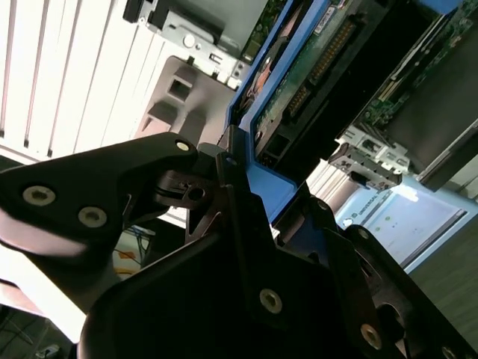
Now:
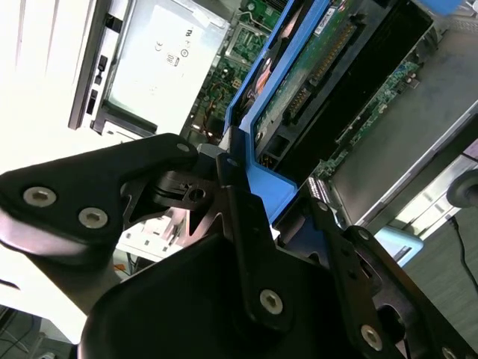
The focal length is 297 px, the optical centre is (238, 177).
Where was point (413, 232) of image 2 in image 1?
[467, 196]
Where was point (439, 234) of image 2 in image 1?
hidden
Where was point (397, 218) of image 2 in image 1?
[451, 180]
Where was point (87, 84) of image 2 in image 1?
out of view
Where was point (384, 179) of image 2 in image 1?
[474, 104]
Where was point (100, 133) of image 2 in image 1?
[161, 27]
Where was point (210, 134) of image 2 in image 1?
hidden
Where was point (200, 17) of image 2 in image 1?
out of view
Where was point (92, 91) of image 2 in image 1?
out of view
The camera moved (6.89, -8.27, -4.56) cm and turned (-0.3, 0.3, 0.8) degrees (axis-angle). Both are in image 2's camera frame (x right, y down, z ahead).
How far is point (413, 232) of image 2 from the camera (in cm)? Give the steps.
Same point in image 1: (467, 196)
Lens distortion: small
Corrected for the turn = (467, 196) rotated by (0.3, -0.3, -0.8) degrees = (465, 191)
Parallax in x = 465 - 413 = 52 px
Pixels from centre = 465 - 238 = 227 px
Depth = (focal length · move right - pixels from centre · move ahead) / parallax = (297 · 6.89 - 227 · (-4.56)) / 52 = (2046.33 - (-1035.12)) / 52 = 3081.45 / 52 = 59.3 cm
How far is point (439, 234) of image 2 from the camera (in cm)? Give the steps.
Same point in image 1: hidden, so can't triangulate
Depth ≈ 170.0 cm
